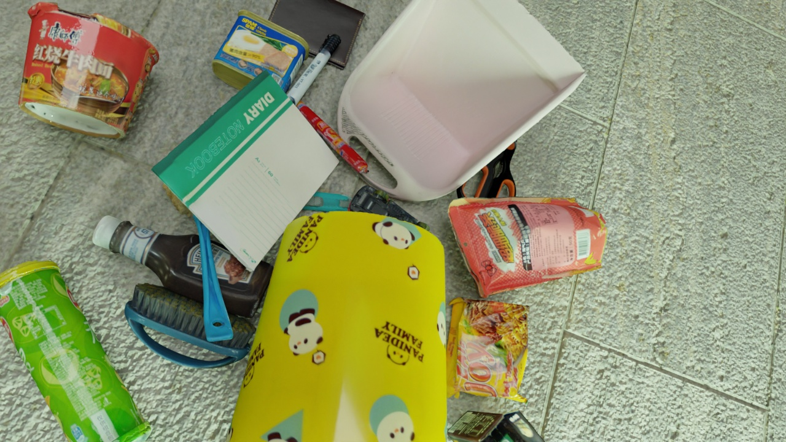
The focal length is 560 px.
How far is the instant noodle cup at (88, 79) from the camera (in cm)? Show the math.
Opposite edges: (30, 29), (158, 60)
Physical size ≈ 15.1 cm
Apparent size = sqrt((158 - 30)^2 + (60 - 29)^2) = 132 px
Distance from the camera = focal length * physical size / apparent size = 560 * 15.1 / 132 = 64.1 cm
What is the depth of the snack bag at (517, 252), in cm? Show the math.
Opposite edges: (453, 233), (607, 233)
Physical size ≈ 19.9 cm
Apparent size = 607 - 453 = 154 px
Distance from the camera = focal length * physical size / apparent size = 560 * 19.9 / 154 = 72.4 cm
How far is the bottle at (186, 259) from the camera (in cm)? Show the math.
Opposite edges: (95, 228), (265, 295)
Physical size ≈ 20.8 cm
Apparent size = sqrt((265 - 95)^2 + (295 - 228)^2) = 183 px
Distance from the camera = focal length * physical size / apparent size = 560 * 20.8 / 183 = 63.7 cm
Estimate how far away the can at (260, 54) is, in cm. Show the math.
Opposite edges: (225, 39), (295, 76)
Physical size ≈ 10.5 cm
Apparent size = sqrt((295 - 225)^2 + (76 - 39)^2) = 79 px
Distance from the camera = focal length * physical size / apparent size = 560 * 10.5 / 79 = 74.4 cm
